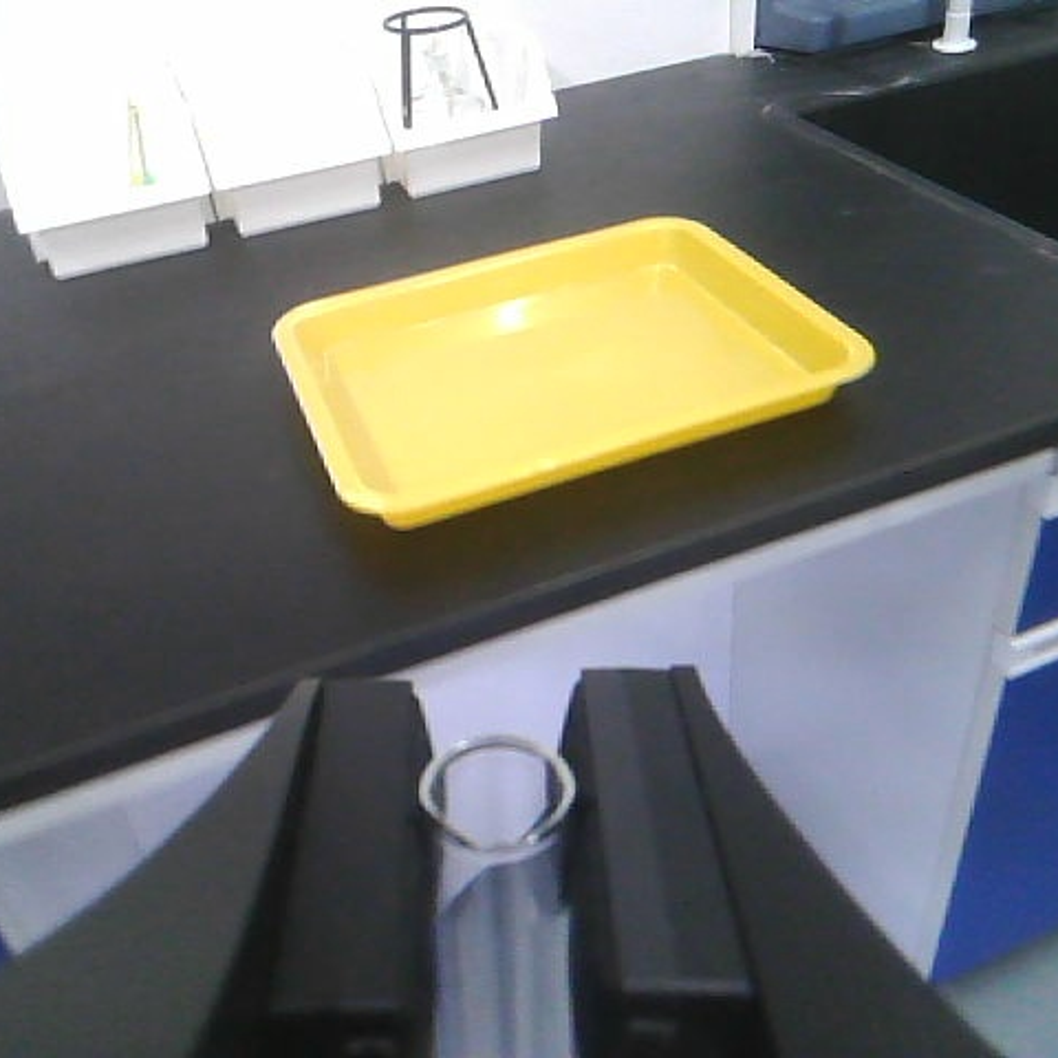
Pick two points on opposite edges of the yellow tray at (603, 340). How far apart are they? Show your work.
Actual size ≈ 33.1 cm
Opposite edges: (313, 429), (788, 284)
Apparent size = sqrt((788 - 313)^2 + (429 - 284)^2) = 497 px
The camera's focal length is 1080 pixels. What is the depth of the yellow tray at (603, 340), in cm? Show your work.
Depth = focal length * actual size / apparent size = 1080 * 33.1 / 497 = 71.9 cm
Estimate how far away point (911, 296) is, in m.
0.765
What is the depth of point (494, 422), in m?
0.694
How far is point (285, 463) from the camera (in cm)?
67.3
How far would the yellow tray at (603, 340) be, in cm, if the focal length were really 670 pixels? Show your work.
Depth = focal length * actual size / apparent size = 670 * 33.1 / 497 = 44.6 cm
